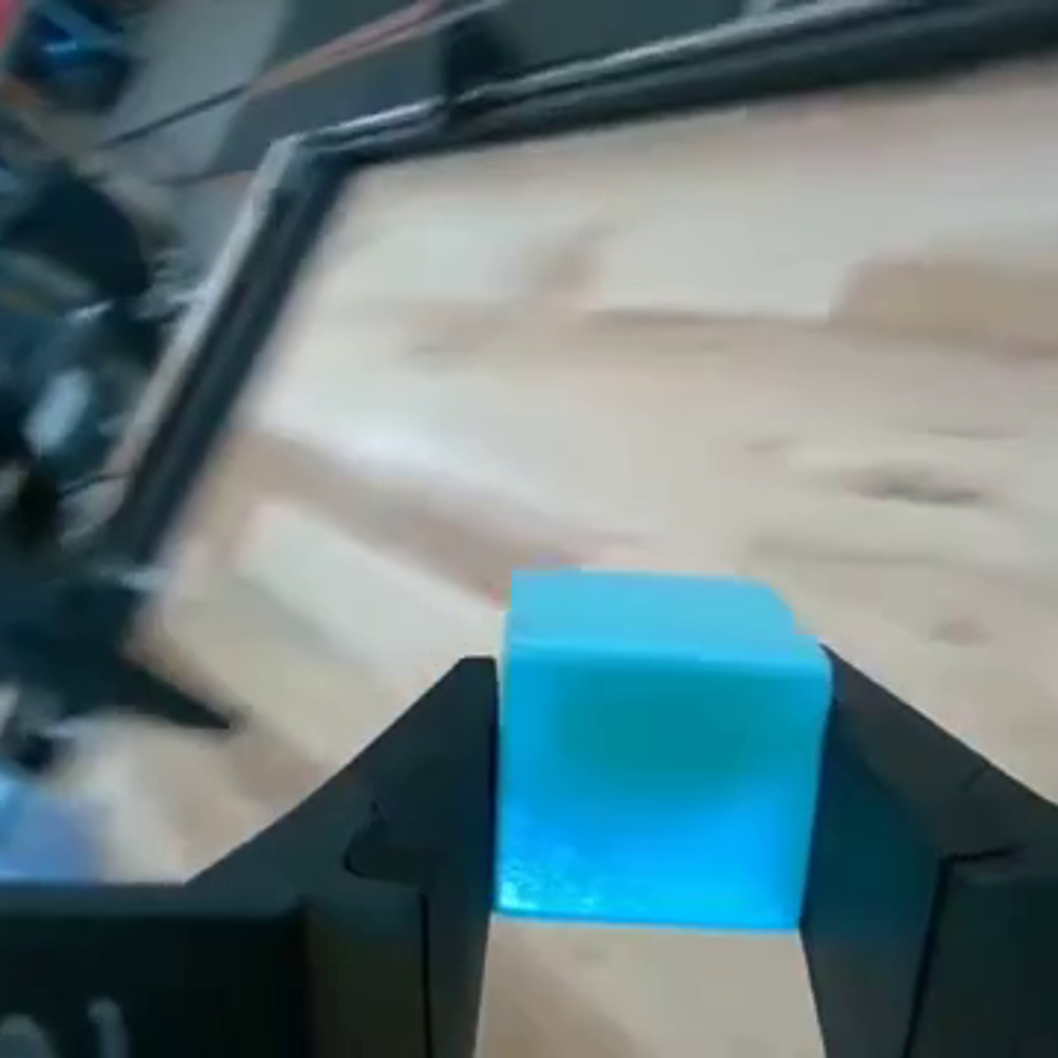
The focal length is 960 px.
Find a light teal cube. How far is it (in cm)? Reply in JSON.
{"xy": [650, 747], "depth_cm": 9.0}
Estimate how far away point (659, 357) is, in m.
0.368
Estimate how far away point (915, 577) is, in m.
0.261
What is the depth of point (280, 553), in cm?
51.6
